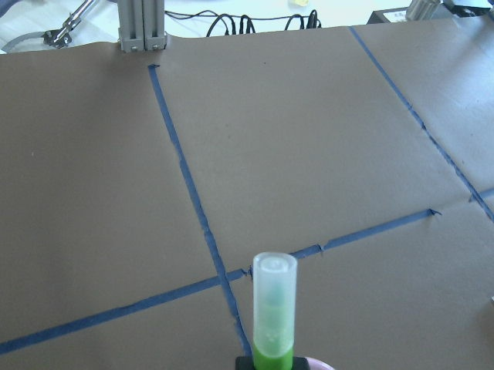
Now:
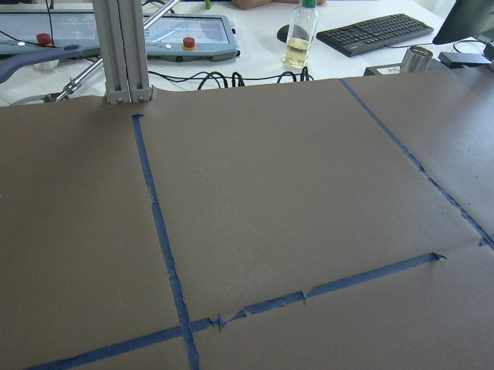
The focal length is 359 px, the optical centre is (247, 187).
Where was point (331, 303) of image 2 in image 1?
[344, 254]
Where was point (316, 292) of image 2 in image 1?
[331, 245]
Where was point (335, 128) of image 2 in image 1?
[345, 83]
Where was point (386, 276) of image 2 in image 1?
[390, 230]
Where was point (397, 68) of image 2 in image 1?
[403, 13]
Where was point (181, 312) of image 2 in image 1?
[218, 264]
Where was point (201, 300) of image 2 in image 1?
[234, 253]
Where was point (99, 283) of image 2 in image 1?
[142, 239]
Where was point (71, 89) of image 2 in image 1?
[71, 25]
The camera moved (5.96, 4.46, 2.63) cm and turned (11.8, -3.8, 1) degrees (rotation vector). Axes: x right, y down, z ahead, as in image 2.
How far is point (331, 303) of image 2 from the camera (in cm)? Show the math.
Match in image 1: (344, 254)
Lens distortion: small
With the camera's turn undone = (344, 254) rotated by (-11.8, 3.8, -1) degrees = (379, 335)
Disparity in x = 379 - 331 = 48 px
Pixels from centre = 379 - 247 = 132 px
Depth = (focal length * move right - pixels from centre * move ahead) / disparity = (359 * 5.96 - 132 * 2.63) / 48 = (2139.64 - 347.16) / 48 = 1792.48 / 48 = 37.3 cm
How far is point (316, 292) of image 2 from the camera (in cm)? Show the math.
Match in image 1: (331, 245)
Lens distortion: small
With the camera's turn undone = (331, 245) rotated by (-11.8, 3.8, -1) degrees = (364, 325)
Disparity in x = 364 - 316 = 48 px
Pixels from centre = 364 - 247 = 117 px
Depth = (focal length * move right - pixels from centre * move ahead) / disparity = (359 * 5.96 - 117 * 2.63) / 48 = (2139.64 - 307.71) / 48 = 1831.93 / 48 = 38.2 cm
